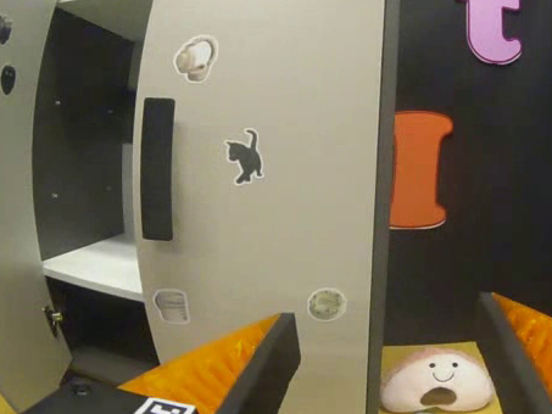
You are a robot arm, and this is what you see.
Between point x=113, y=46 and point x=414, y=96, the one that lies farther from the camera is point x=414, y=96.
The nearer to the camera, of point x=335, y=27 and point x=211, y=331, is point x=335, y=27.
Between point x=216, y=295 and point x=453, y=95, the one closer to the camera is point x=216, y=295.
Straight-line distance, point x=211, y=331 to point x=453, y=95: 833 mm.
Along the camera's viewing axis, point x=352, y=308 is 462 mm out.
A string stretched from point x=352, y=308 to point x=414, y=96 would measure 680 mm.
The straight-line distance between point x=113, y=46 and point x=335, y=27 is 529 mm.
